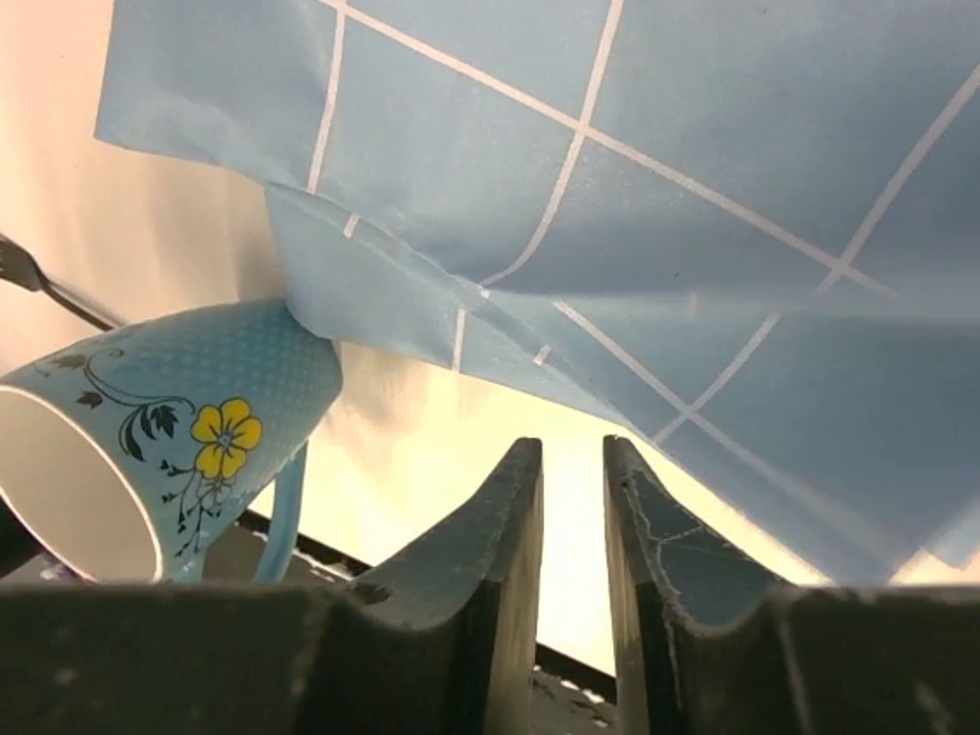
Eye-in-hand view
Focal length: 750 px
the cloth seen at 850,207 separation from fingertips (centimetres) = 10
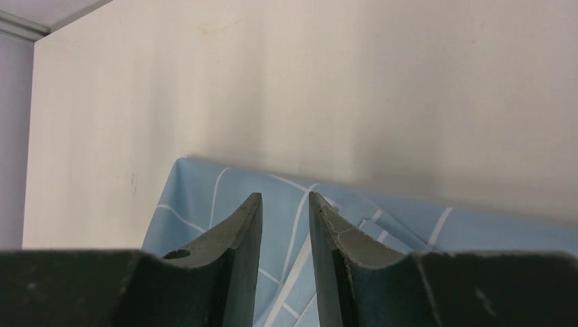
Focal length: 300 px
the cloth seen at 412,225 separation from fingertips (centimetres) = 8
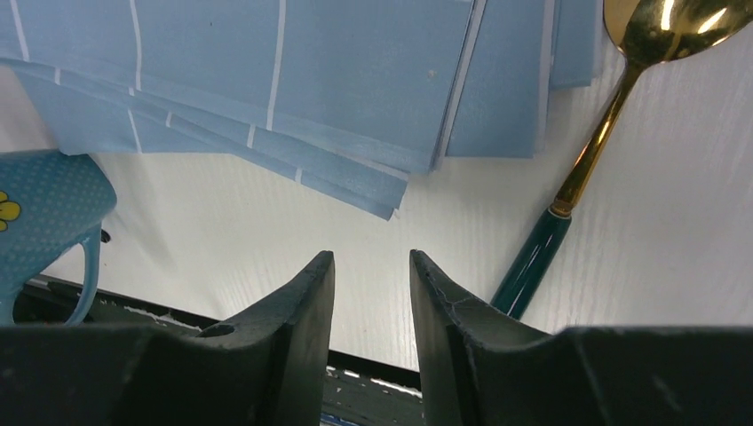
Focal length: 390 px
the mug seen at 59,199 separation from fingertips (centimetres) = 21
